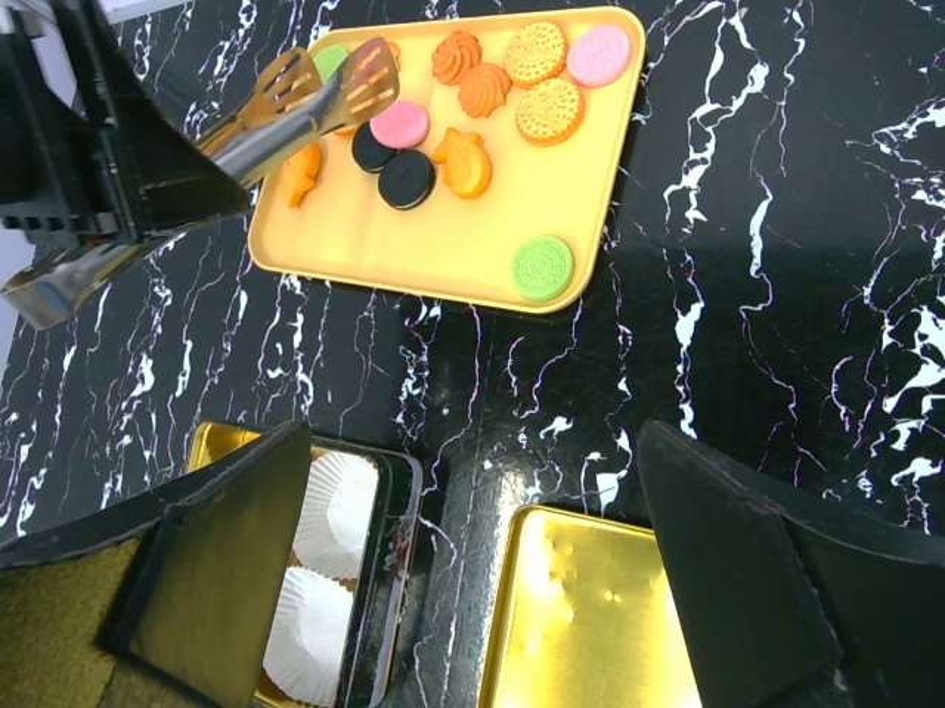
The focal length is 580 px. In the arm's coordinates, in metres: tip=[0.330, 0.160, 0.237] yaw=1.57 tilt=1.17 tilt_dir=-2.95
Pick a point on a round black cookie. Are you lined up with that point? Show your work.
Round black cookie: pixel (372, 155)
Where the gripper would land if lowered vertically: (633, 476)
Error right in the picture ~ -0.180 m
Error up in the picture ~ 0.256 m
Picture right, in the arm's axes = (cos(yaw), sin(yaw)) = (cos(1.57), sin(1.57)) = (0.001, 1.000)
Picture up, in the arm's axes = (-sin(yaw), cos(yaw)) = (-1.000, 0.001)
Move = error right * picture right + error up * picture up = -0.180 * (0.001, 1.000) + 0.256 * (-1.000, 0.001) = (-0.256, -0.180) m
Target = tip + move = (0.330, 0.160) + (-0.256, -0.180) = (0.074, -0.020) m
Distance to move = sqrt((-0.256)**2 + (-0.180)**2) = 0.313 m
Lined up (within 0.02 m)? 0.313 >= 0.02, so no
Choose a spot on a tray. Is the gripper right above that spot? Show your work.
Tray: pixel (451, 247)
Where the gripper would land if lowered vertically: (633, 476)
Error right in the picture ~ -0.117 m
Error up in the picture ~ 0.169 m
Picture right, in the arm's axes = (cos(yaw), sin(yaw)) = (cos(1.57), sin(1.57)) = (0.001, 1.000)
Picture up, in the arm's axes = (-sin(yaw), cos(yaw)) = (-1.000, 0.001)
Move = error right * picture right + error up * picture up = -0.117 * (0.001, 1.000) + 0.169 * (-1.000, 0.001) = (-0.169, -0.117) m
Target = tip + move = (0.330, 0.160) + (-0.169, -0.117) = (0.161, 0.043) m
Distance to move = sqrt((-0.169)**2 + (-0.117)**2) = 0.206 m
Lined up (within 0.02 m)? 0.206 >= 0.02, so no
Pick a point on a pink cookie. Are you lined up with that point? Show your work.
Pink cookie: pixel (598, 58)
Where the gripper would land if lowered vertically: (633, 476)
Error right in the picture ~ 0.003 m
Error up in the picture ~ 0.282 m
Picture right, in the arm's axes = (cos(yaw), sin(yaw)) = (cos(1.57), sin(1.57)) = (0.001, 1.000)
Picture up, in the arm's axes = (-sin(yaw), cos(yaw)) = (-1.000, 0.001)
Move = error right * picture right + error up * picture up = 0.003 * (0.001, 1.000) + 0.282 * (-1.000, 0.001) = (-0.282, 0.003) m
Target = tip + move = (0.330, 0.160) + (-0.282, 0.003) = (0.048, 0.163) m
Distance to move = sqrt((-0.282)**2 + 0.003**2) = 0.282 m
Lined up (within 0.02 m)? 0.282 >= 0.02, so no
